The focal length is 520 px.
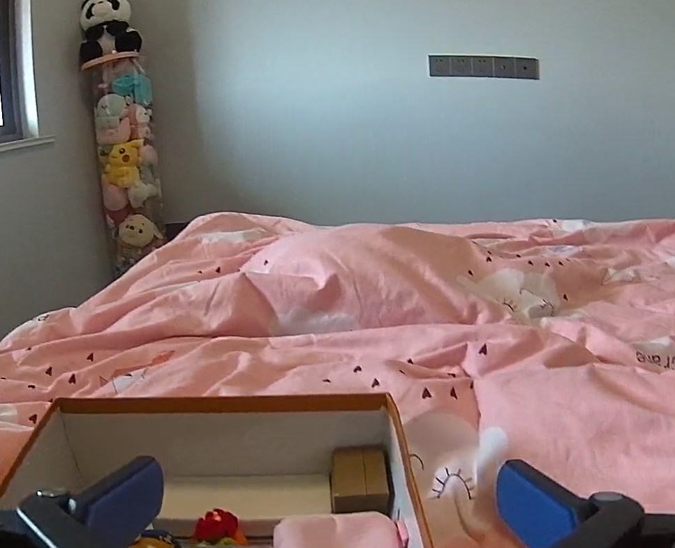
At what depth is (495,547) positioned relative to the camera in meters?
0.346

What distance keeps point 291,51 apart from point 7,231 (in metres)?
1.254

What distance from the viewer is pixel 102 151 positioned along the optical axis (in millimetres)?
1963

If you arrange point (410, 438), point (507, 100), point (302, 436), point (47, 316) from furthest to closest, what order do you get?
point (507, 100)
point (47, 316)
point (410, 438)
point (302, 436)

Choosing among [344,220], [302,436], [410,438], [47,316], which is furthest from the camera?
[344,220]

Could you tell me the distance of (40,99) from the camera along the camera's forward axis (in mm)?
1670

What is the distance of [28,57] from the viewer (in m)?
1.585

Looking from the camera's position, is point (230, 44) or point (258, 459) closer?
point (258, 459)

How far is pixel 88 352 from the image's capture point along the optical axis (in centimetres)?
66.9

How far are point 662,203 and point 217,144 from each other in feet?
6.092

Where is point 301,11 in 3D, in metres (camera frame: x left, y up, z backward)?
(0.138, 1.051, -1.890)

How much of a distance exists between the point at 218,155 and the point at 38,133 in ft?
2.469

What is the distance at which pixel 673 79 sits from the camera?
1.689m

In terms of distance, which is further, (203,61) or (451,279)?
(203,61)

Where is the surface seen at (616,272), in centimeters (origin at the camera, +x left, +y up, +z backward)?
(-53.3, 1.6, -90.3)

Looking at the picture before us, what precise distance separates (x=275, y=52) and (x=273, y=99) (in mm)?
196

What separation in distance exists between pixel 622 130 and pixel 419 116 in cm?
81.9

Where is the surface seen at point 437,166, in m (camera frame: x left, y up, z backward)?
(-0.386, 0.423, -1.988)

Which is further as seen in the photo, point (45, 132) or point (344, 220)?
point (344, 220)

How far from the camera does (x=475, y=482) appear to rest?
1.409ft

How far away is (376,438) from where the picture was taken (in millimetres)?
420

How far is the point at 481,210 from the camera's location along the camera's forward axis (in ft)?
6.574

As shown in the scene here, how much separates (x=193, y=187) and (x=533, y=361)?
1.886 meters
